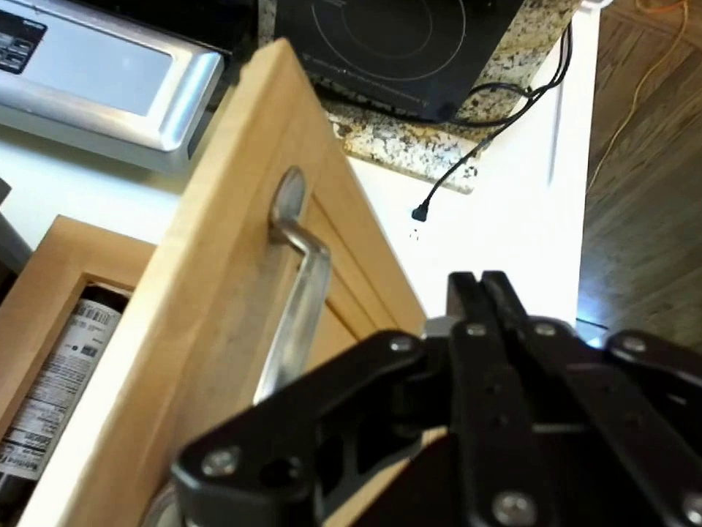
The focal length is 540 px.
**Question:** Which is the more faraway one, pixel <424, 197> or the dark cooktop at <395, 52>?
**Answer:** pixel <424, 197>

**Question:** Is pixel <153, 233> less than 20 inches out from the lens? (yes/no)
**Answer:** no

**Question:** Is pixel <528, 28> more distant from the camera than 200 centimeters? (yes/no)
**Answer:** no

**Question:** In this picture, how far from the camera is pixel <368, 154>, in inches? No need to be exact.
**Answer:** 36 inches

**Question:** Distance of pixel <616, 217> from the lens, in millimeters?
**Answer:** 2527 millimeters

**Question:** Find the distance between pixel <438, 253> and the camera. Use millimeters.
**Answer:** 867 millimeters

